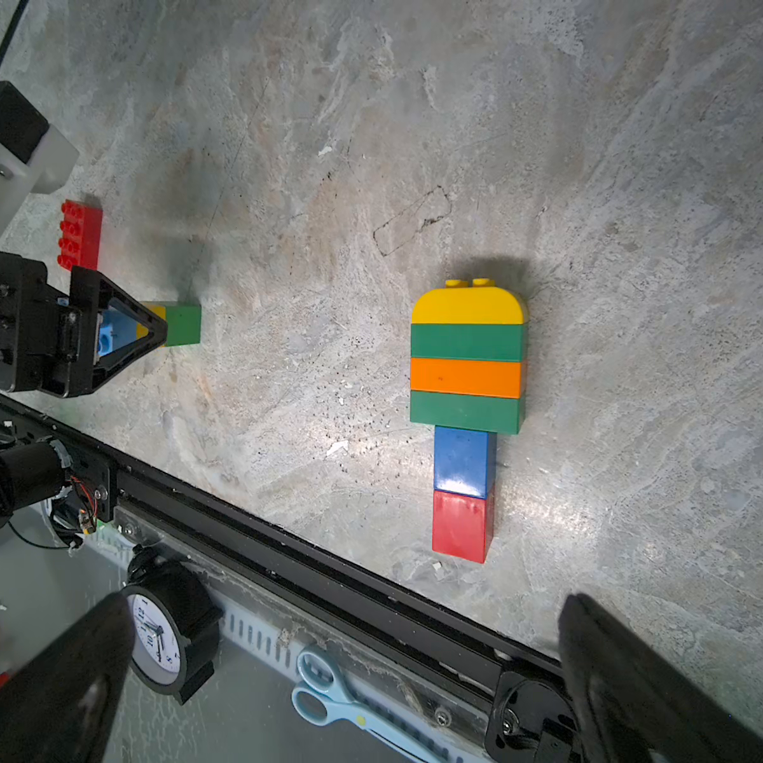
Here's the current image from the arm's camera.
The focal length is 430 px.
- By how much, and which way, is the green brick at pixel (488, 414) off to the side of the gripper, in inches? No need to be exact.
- Right by 3 inches
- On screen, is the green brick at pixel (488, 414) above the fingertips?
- Yes
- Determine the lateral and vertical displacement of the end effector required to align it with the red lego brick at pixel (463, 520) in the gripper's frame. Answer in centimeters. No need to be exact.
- Right by 7 centimeters; down by 10 centimeters
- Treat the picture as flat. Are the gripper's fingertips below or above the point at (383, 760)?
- Above
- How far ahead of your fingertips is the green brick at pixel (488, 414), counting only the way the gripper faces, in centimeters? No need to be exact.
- 15 centimeters
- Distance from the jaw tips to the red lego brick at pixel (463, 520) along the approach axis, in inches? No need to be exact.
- 5 inches
